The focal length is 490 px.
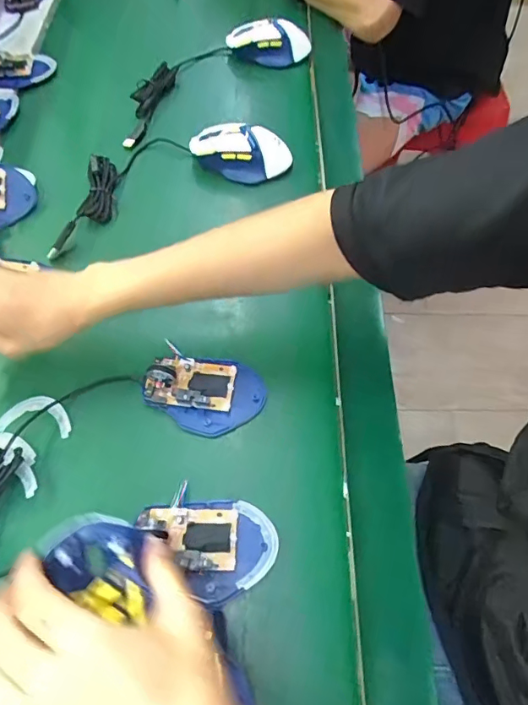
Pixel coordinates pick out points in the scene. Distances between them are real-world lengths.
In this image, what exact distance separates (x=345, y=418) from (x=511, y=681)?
227 mm

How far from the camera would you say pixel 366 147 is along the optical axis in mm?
1058

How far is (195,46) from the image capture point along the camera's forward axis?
0.908 meters

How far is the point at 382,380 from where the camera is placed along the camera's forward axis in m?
0.443

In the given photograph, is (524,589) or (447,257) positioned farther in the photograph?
(524,589)

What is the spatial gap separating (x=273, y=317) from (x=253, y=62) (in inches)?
16.99

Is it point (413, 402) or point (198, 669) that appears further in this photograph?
point (413, 402)

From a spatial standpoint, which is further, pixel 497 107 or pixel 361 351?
pixel 497 107

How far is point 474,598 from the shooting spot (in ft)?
1.323

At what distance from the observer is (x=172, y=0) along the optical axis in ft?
2.736

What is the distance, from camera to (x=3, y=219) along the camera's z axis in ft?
1.757

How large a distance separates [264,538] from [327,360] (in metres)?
0.182

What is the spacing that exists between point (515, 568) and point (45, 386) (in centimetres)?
43.5

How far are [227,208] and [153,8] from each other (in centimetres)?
54.4

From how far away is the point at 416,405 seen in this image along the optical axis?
124.7cm

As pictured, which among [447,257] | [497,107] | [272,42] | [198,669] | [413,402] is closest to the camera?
[198,669]

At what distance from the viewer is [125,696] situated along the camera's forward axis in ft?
0.747

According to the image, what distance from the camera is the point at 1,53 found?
662mm

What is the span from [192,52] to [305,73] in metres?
0.320

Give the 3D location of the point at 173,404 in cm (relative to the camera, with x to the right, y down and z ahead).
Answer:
(-8.1, 4.7, 44.0)

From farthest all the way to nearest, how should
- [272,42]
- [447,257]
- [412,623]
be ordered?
[272,42]
[412,623]
[447,257]

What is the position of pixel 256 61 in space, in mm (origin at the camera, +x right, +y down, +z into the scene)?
(-11, -415, 690)

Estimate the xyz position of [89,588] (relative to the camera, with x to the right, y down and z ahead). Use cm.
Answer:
(-10.7, 14.6, 30.7)
